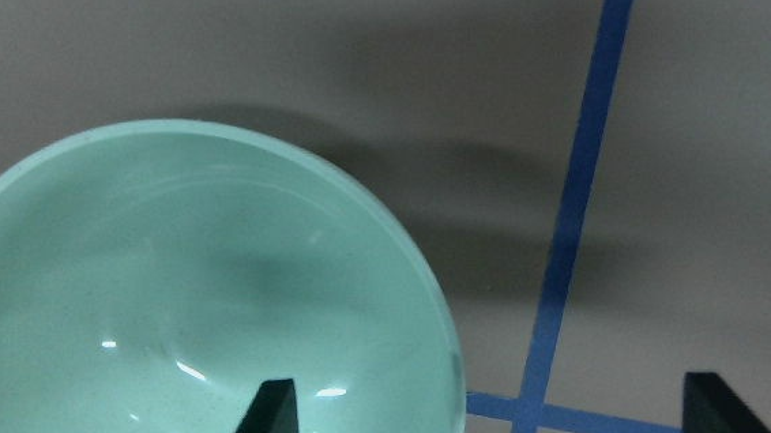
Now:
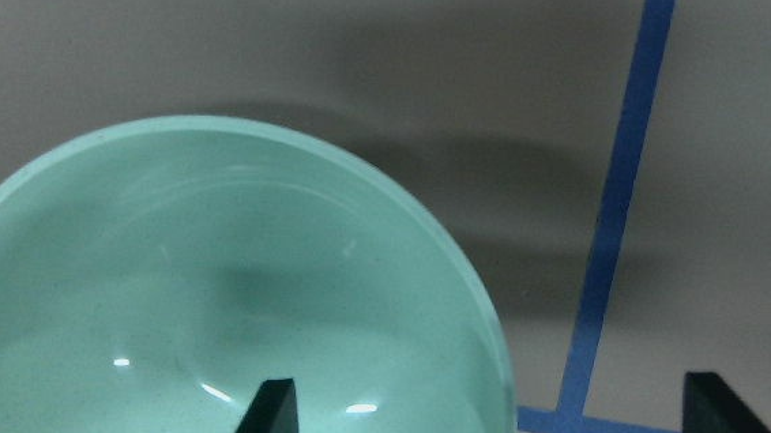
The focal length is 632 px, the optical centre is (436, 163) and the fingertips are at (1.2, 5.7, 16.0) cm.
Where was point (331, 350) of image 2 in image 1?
[306, 337]
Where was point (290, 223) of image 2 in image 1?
[267, 218]
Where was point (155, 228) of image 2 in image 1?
[141, 220]
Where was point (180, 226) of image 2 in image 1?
[163, 218]
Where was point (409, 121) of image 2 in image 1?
[383, 127]
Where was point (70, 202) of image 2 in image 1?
[60, 196]
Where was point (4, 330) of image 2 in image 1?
out of view
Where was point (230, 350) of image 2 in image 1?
[212, 335]
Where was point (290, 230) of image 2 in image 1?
[267, 224]
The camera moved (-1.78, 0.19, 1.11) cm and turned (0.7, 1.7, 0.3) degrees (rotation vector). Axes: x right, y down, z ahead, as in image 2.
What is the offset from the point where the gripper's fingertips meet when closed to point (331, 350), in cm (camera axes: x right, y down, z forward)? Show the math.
Match in image 1: (306, 337)
Lens distortion: small
Corrected for the turn = (306, 337) rotated by (-0.7, -1.7, -0.3) degrees = (287, 347)
Disparity in x = 287 - 331 = -44 px
Pixels from centre = 287 - 436 = -149 px
Depth = (focal length × move right - pixels from centre × move ahead) / disparity = (632 × (-1.78) - (-149) × 1.11) / (-44) = (-1124.96 - (-165.39)) / (-44) = -959.57 / (-44) = 21.8 cm
Right of the camera = (x - centre x) × depth / focal length = (331 - 436) × 21.8 / 632 = -3.6 cm
Down from the camera = (y - centre y) × depth / focal length = (350 - 163) × 21.8 / 632 = 6.5 cm
Offset = (right, down, depth) - fingertips = (-3.6, 6.5, 21.8) - (1.2, 5.7, 16.0) = (-4.8, 0.8, 5.8) cm
Would closing now pinch that exact spot? no
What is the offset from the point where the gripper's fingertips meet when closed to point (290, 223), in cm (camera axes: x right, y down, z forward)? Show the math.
Match in image 1: (267, 218)
Lens distortion: small
Corrected for the turn = (267, 218) rotated by (-0.7, -1.7, -0.3) degrees = (247, 227)
Disparity in x = 247 - 290 = -43 px
Pixels from centre = 247 - 436 = -189 px
Depth = (focal length × move right - pixels from centre × move ahead) / disparity = (632 × (-1.78) - (-189) × 1.11) / (-43) = (-1124.96 - (-209.79)) / (-43) = -915.17 / (-43) = 21.3 cm
Right of the camera = (x - centre x) × depth / focal length = (290 - 436) × 21.3 / 632 = -4.9 cm
Down from the camera = (y - centre y) × depth / focal length = (223 - 163) × 21.3 / 632 = 2.0 cm
Offset = (right, down, depth) - fingertips = (-4.9, 2.0, 21.3) - (1.2, 5.7, 16.0) = (-6.1, -3.7, 5.3) cm
Would closing now pinch that exact spot? no
